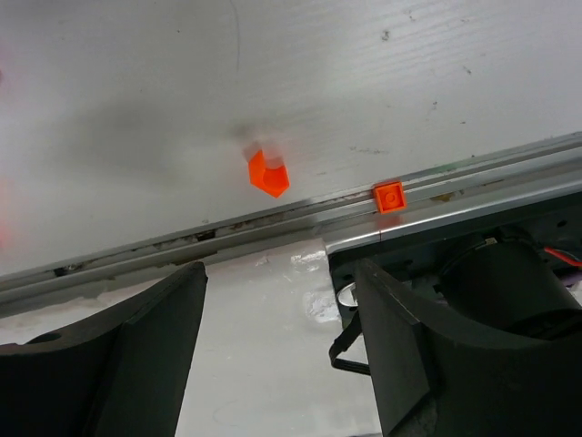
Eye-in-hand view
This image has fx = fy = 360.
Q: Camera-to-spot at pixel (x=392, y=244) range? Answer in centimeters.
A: roughly 23.7 cm
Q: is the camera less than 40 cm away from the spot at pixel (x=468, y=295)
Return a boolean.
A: true
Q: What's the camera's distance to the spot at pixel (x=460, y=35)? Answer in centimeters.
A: roughly 14.2 cm
